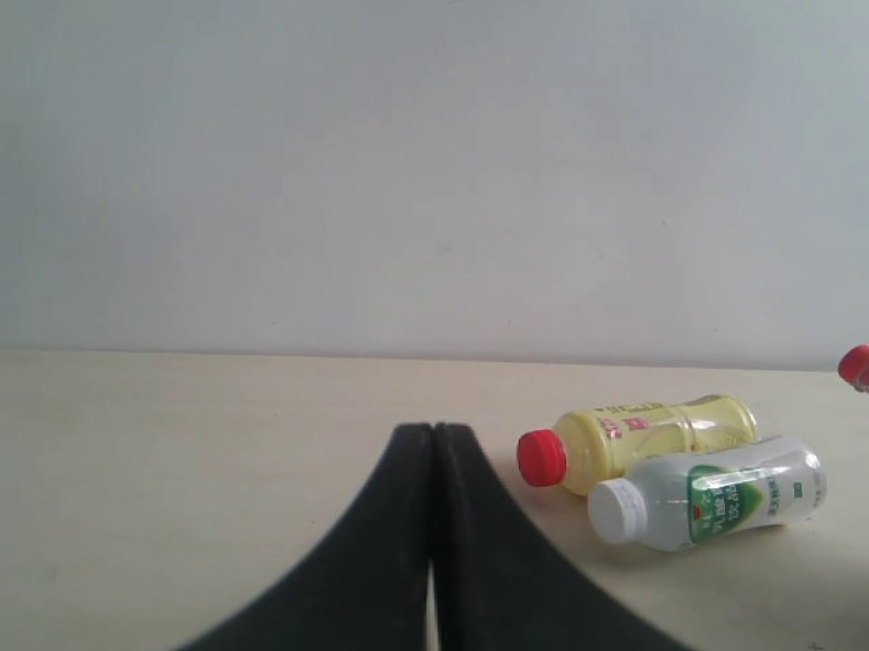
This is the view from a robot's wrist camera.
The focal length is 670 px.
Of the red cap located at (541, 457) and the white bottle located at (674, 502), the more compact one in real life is the red cap.
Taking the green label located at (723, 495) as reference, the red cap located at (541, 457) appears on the left side in the photo.
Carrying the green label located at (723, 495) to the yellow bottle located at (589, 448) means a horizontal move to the left in the frame.
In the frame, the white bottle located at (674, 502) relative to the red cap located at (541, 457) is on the right.
